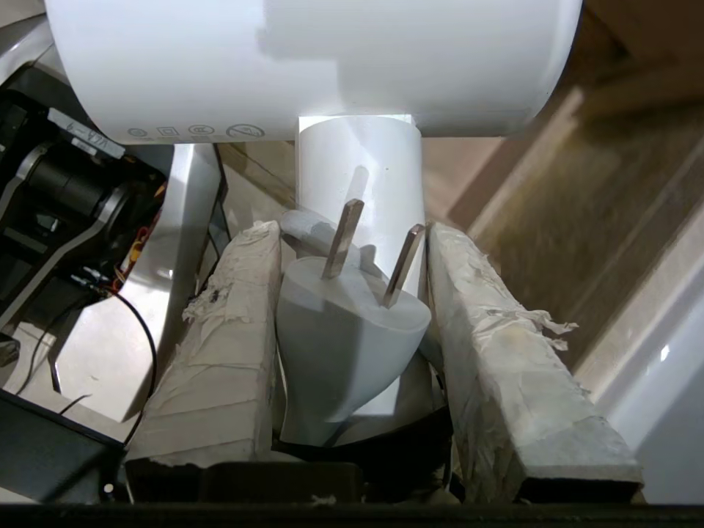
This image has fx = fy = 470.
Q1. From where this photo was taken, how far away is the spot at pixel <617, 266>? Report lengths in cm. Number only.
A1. 58.8

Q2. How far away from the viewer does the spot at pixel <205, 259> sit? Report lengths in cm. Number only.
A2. 78.7

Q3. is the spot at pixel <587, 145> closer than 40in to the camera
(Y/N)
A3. Y

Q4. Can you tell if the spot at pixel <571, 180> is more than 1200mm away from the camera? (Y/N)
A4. N

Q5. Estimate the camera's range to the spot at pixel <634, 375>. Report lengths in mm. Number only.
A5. 554

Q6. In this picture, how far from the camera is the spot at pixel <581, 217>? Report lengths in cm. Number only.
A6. 68.8

